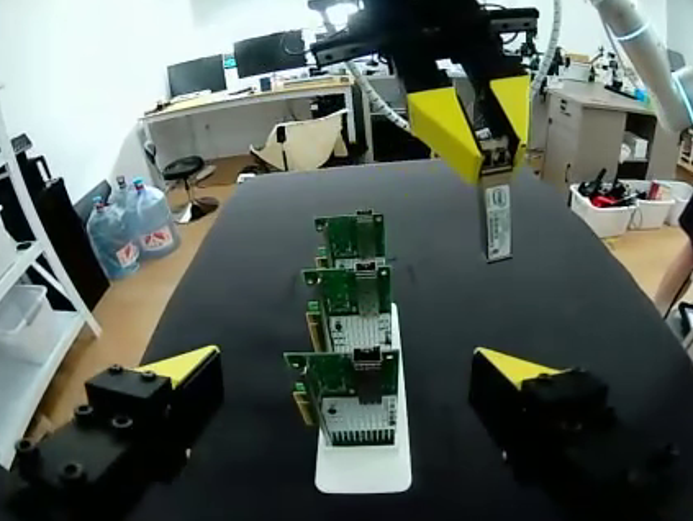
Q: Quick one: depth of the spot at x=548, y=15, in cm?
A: 206.7cm
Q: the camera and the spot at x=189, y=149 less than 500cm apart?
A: Yes
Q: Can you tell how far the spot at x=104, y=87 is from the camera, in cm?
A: 183.8cm
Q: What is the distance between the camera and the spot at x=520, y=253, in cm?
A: 47.1cm
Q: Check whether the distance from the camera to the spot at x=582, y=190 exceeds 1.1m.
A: Yes
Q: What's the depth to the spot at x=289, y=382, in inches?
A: 13.5in
